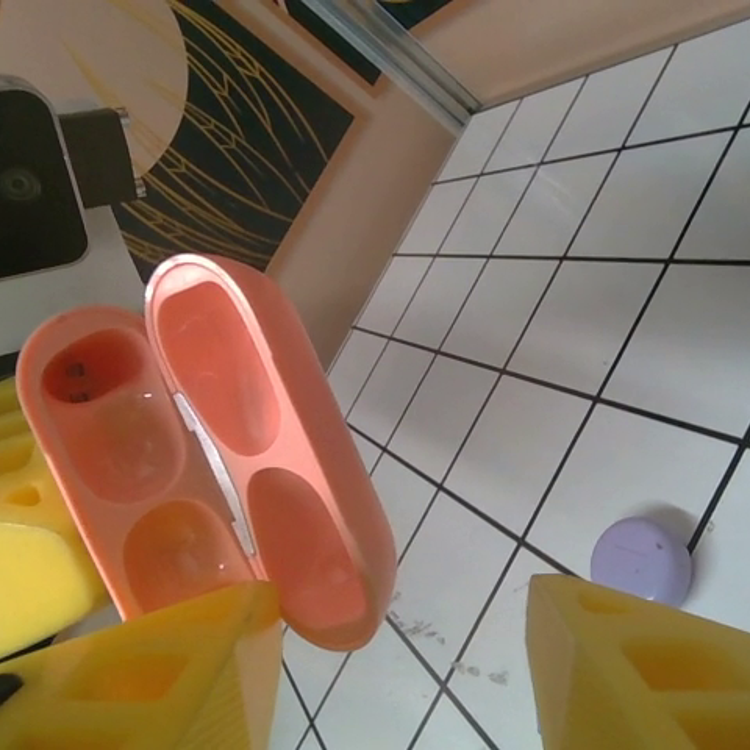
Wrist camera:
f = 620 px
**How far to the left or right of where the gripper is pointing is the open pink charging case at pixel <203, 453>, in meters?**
left by 0.031 m

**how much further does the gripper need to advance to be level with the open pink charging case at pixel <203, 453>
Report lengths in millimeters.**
~14 mm

